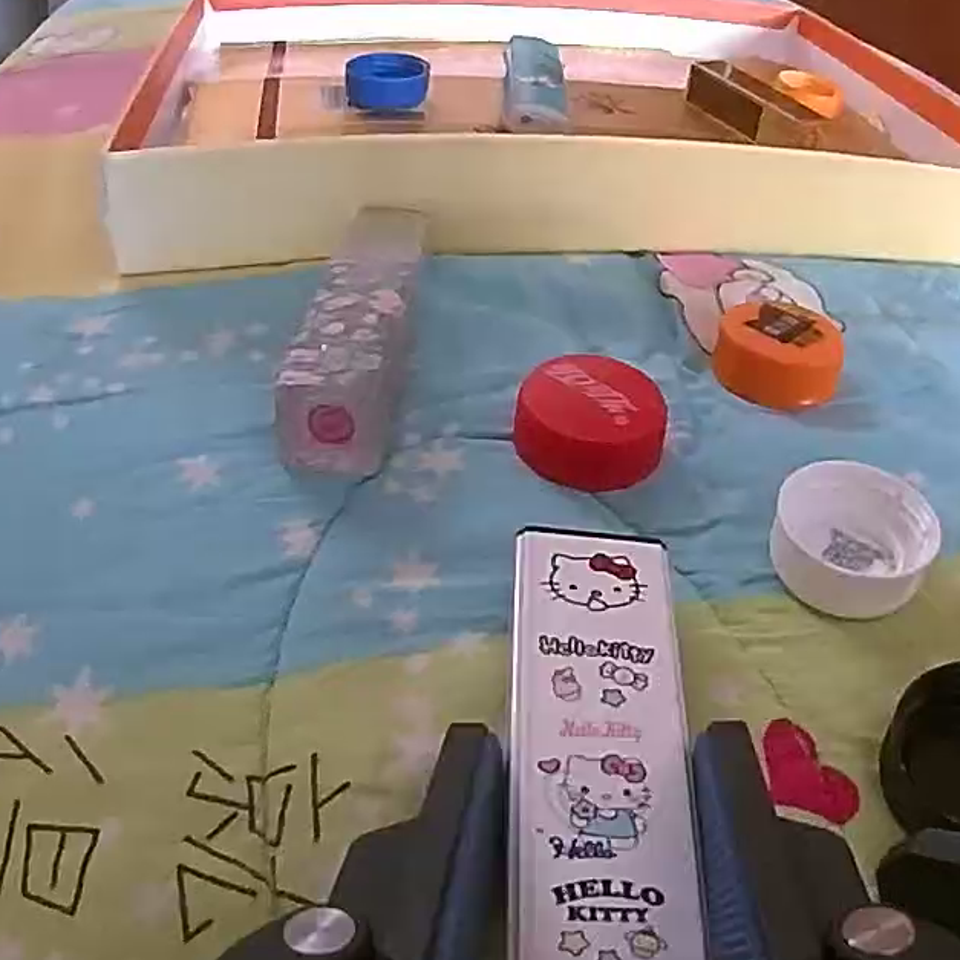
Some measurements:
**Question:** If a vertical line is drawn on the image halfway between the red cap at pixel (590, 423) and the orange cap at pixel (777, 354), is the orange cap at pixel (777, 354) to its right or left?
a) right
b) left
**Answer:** a

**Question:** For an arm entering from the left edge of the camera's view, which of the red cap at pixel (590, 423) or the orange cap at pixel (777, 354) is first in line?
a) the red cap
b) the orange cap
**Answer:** a

